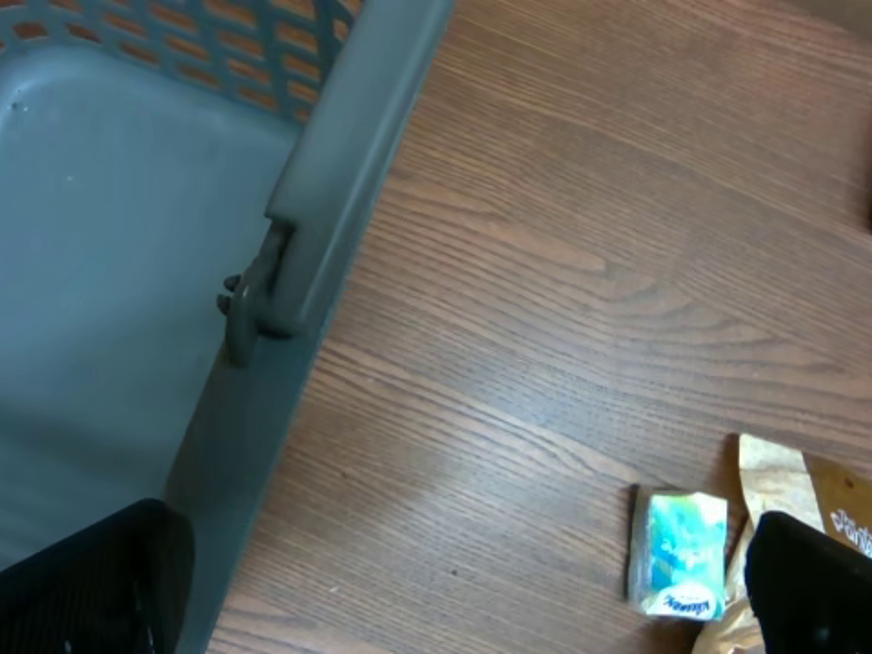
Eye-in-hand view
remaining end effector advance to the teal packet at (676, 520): 20 centimetres
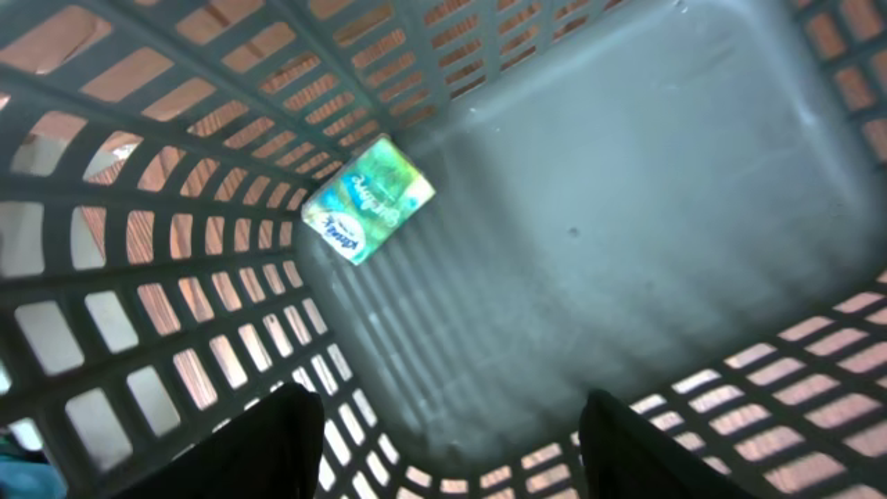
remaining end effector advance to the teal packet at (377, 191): 20 centimetres
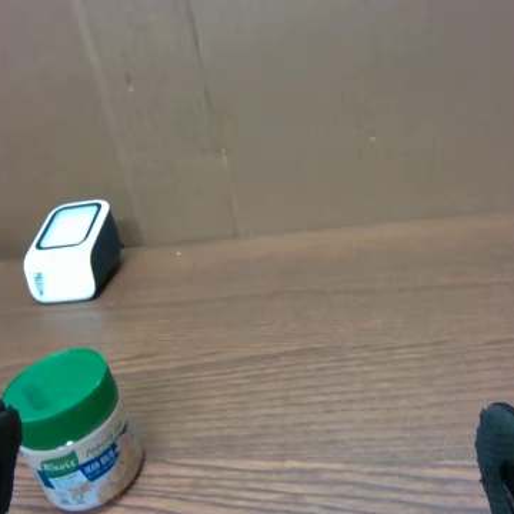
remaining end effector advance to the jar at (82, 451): 13 centimetres
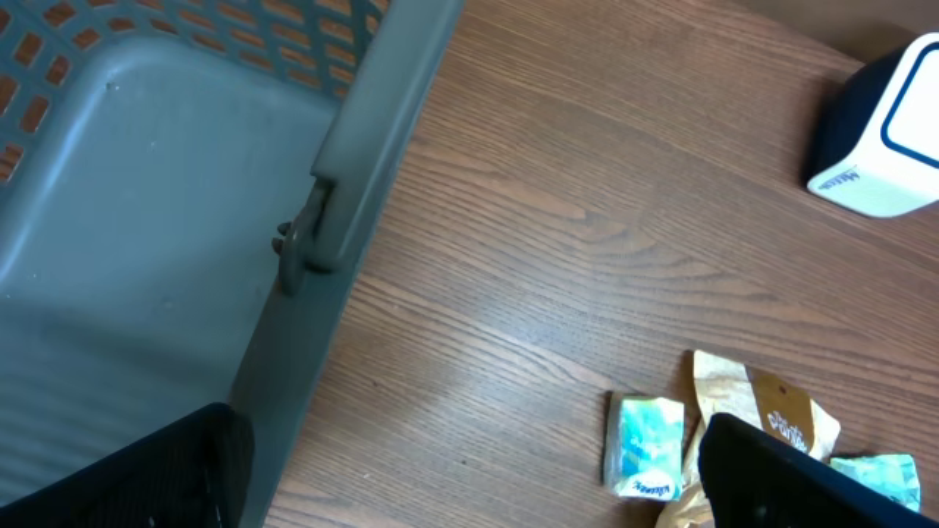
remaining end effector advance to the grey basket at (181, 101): 29 centimetres
